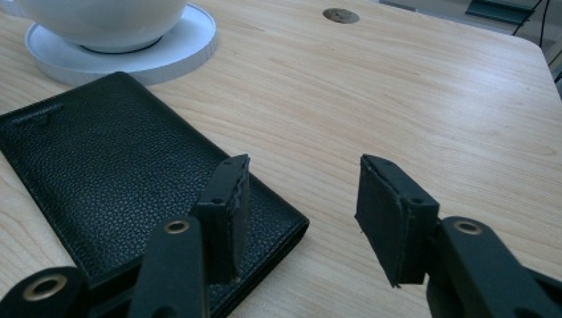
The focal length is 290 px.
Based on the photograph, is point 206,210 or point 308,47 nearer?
point 206,210

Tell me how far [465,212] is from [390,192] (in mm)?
137

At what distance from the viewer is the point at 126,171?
6.20 inches

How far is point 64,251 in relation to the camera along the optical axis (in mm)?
143

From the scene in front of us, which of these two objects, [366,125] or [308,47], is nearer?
[366,125]

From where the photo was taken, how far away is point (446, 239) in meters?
0.065

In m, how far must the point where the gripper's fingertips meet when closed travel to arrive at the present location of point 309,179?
0.077

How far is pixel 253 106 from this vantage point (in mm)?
234

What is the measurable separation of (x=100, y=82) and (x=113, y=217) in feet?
0.392

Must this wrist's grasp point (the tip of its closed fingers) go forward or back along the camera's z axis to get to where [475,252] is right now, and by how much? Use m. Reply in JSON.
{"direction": "back", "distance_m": 0.053}

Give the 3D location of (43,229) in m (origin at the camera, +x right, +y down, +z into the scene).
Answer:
(-0.124, 0.037, 0.149)

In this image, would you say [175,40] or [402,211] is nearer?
[402,211]

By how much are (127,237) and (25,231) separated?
0.063 meters

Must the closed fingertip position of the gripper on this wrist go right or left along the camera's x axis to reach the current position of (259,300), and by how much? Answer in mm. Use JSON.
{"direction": "left", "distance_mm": 19}

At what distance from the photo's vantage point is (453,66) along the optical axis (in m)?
0.310

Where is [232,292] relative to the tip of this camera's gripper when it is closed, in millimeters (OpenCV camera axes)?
(-29, 49, 8)

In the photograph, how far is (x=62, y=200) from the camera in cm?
14.4

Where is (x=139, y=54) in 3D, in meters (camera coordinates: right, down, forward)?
(-0.122, -0.090, 0.249)

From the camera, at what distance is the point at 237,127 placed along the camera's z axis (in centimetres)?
21.6

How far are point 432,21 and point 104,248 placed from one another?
0.453 meters

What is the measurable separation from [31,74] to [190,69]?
12.8cm

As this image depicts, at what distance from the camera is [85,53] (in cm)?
24.4

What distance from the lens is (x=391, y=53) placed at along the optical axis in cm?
31.8

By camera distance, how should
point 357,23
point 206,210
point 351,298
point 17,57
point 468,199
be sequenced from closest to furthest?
point 206,210 → point 351,298 → point 468,199 → point 17,57 → point 357,23

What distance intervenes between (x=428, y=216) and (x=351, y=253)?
0.093 m

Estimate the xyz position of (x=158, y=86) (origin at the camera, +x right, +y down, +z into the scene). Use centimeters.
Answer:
(-10.3, -6.1, 24.2)

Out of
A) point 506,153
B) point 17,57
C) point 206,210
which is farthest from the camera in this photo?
point 17,57
